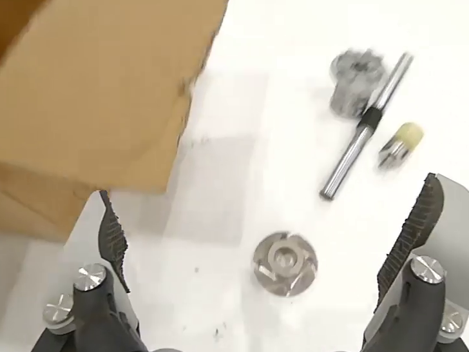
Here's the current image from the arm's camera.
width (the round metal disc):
6 cm
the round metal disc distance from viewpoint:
27 cm
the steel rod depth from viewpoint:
32 cm
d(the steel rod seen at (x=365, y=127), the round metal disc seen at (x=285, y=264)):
16 cm
